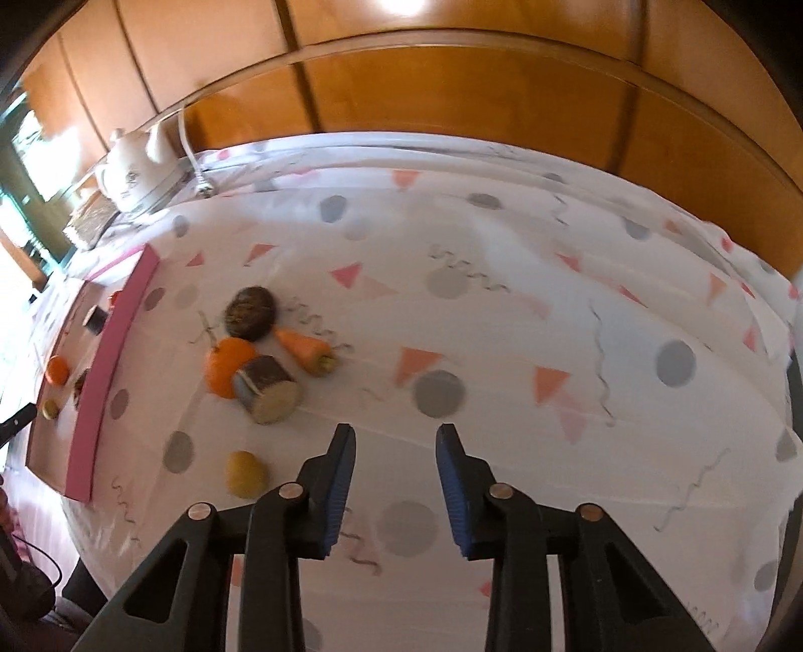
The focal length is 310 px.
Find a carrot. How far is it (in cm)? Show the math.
Location: (308, 351)
Edges: (293, 359), (317, 338)
Span in the image = √((317 − 293)² + (359 − 338)²) = 32 px
True span ≈ 2.0 cm
Depth = focal length × true span / span in the image = 310 × 2.0 / 32 = 19.4 cm
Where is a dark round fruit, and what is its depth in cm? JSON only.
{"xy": [250, 313], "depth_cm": 20.3}
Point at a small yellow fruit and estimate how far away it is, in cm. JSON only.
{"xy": [246, 474], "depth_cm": 15.0}
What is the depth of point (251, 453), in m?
0.162
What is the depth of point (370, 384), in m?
0.188
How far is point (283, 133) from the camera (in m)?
0.359
